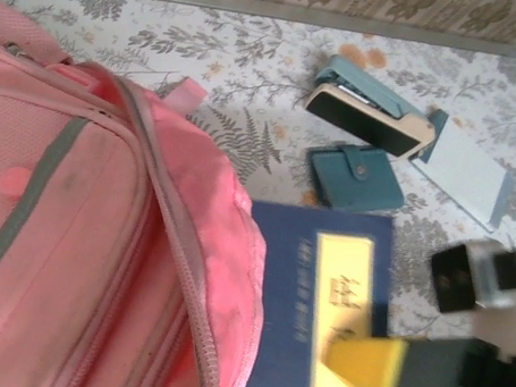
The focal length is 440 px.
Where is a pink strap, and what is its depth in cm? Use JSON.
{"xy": [188, 94], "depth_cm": 44.7}
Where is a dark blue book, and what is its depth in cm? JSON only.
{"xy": [327, 287], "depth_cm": 25.0}
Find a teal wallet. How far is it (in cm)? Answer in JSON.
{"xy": [354, 176], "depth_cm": 48.1}
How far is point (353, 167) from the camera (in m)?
0.484
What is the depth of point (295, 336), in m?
0.243
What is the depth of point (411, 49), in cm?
59.1
